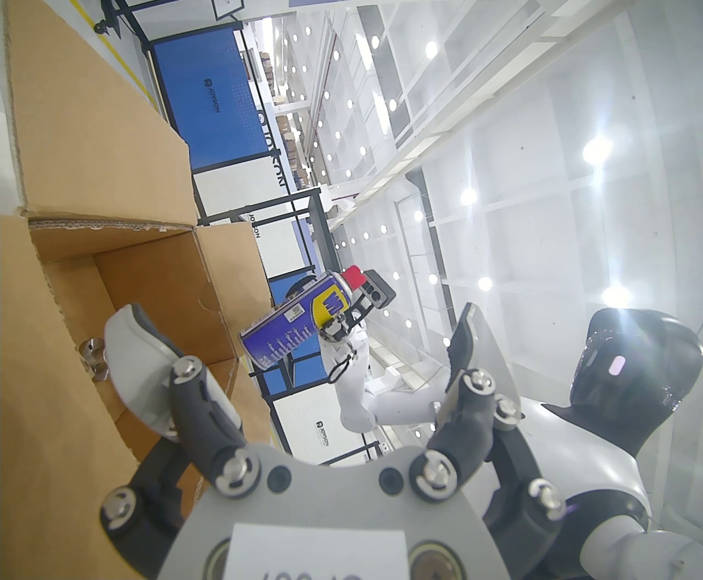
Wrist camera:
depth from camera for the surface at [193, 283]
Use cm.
Around 41.2 cm

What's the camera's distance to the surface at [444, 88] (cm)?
Around 447.1 cm

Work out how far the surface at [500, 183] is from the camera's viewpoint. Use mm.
Around 4498 mm

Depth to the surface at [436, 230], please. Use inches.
Around 238.3 in

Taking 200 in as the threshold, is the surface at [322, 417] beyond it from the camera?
No

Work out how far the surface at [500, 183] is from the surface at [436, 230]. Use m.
Around 1.714 m

